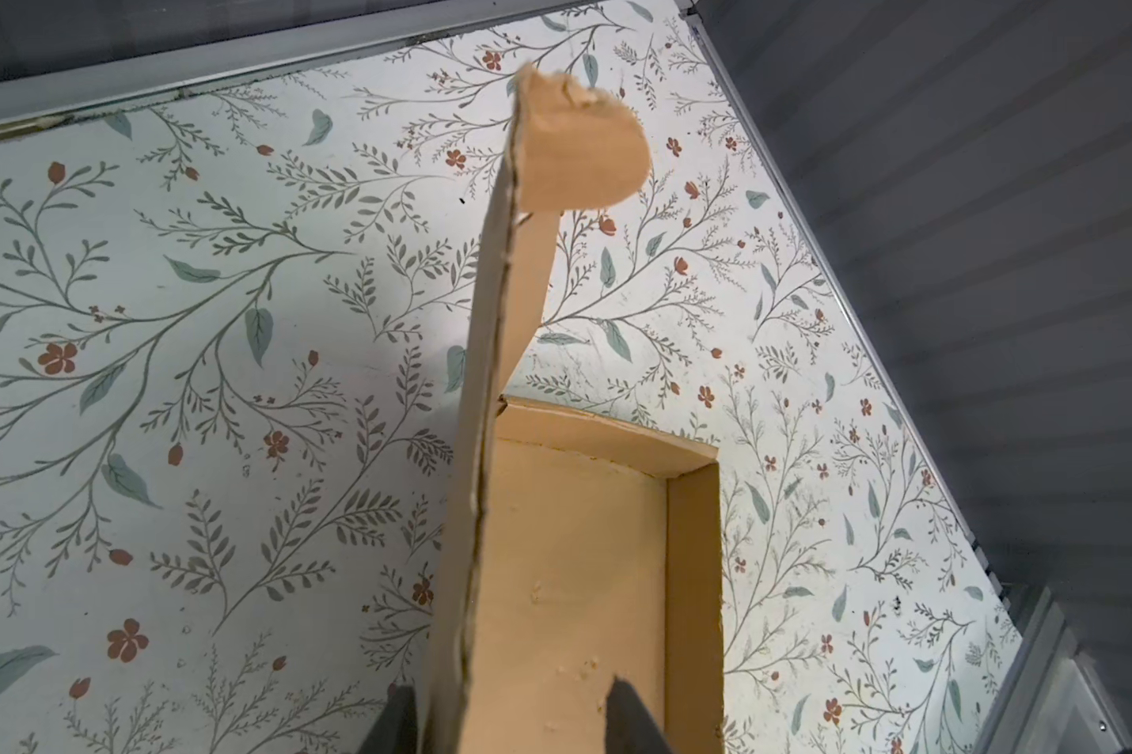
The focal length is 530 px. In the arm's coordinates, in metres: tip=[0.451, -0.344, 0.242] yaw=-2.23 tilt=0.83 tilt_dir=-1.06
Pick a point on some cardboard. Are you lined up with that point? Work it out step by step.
Cardboard: pixel (581, 546)
Spot straight below the gripper: (345, 624)
Error right in the picture ≈ 0.148 m
Error up in the picture ≈ 0.040 m
Picture right, in the arm's axes = (cos(yaw), sin(yaw)) = (cos(-2.23), sin(-2.23)) = (-0.612, -0.790)
Picture up, in the arm's axes = (-sin(yaw), cos(yaw)) = (0.790, -0.612)
Move = error right * picture right + error up * picture up = 0.148 * (-0.612, -0.790) + 0.040 * (0.790, -0.612) = (-0.059, -0.141) m
Target = tip + move = (0.451, -0.344) + (-0.059, -0.141) = (0.392, -0.485) m
Distance to move = sqrt((-0.059)^2 + (-0.141)^2) = 0.153 m
Lined up (within 0.02 m)? 0.153 >= 0.02, so no
